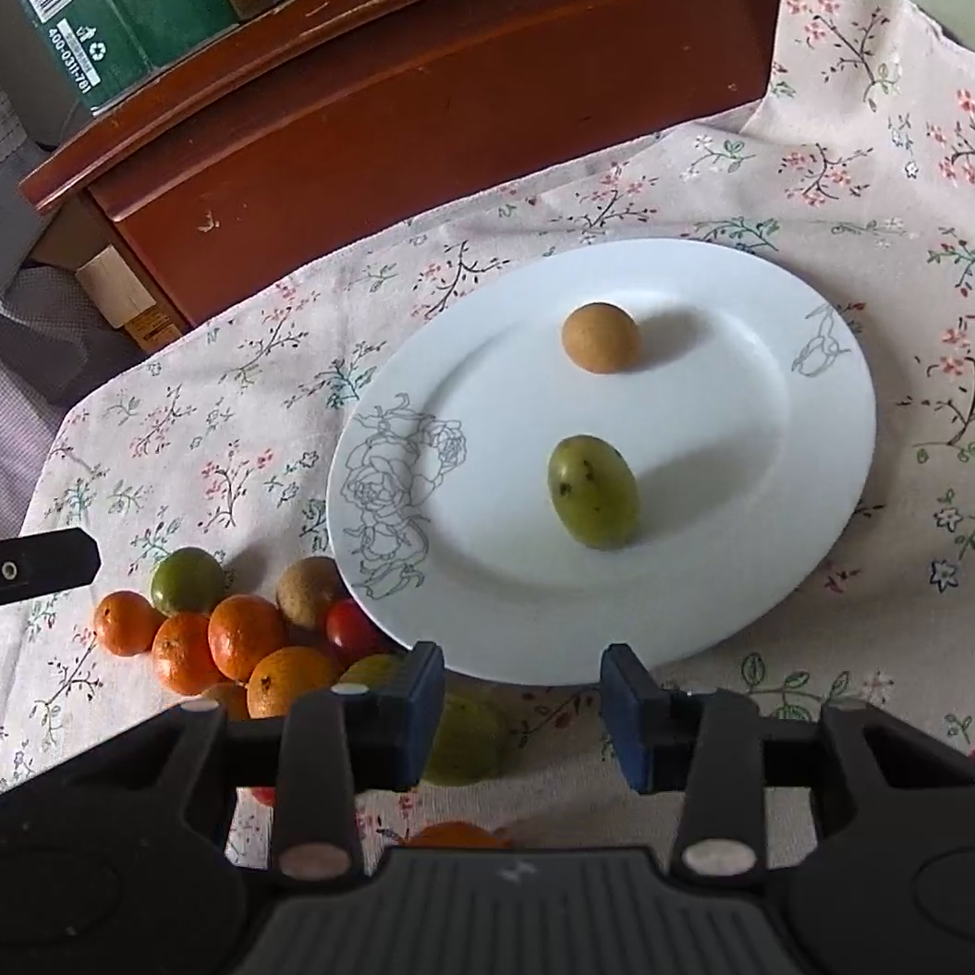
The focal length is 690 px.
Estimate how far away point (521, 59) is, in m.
0.314
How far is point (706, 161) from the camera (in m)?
0.330
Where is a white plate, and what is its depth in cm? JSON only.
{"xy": [743, 420], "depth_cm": 23.2}
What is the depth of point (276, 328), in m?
0.389
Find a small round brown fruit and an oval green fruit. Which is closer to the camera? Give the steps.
Small round brown fruit: pixel (599, 333), depth ≈ 26.1 cm
Oval green fruit: pixel (594, 487), depth ≈ 20.1 cm
Depths: 20.1 < 26.1
Closer: oval green fruit
